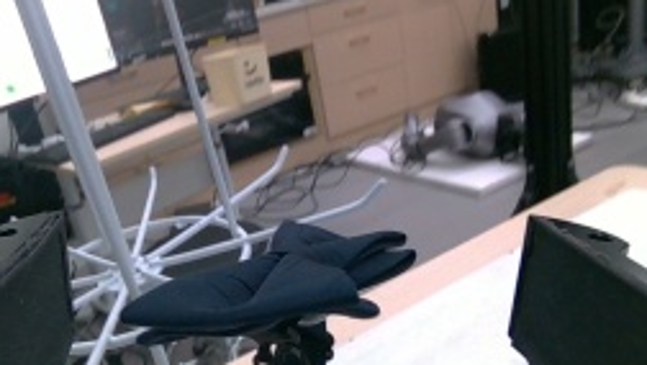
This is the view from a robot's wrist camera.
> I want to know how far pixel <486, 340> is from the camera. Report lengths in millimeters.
Somewhere near 466 mm.
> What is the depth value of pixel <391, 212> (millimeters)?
Close to 2349 mm.
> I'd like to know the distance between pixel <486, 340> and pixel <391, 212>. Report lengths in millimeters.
Close to 1888 mm.
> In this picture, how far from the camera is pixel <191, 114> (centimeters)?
That's 161.5 cm.
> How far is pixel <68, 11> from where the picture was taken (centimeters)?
That's 154.0 cm.
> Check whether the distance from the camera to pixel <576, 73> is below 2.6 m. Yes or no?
no
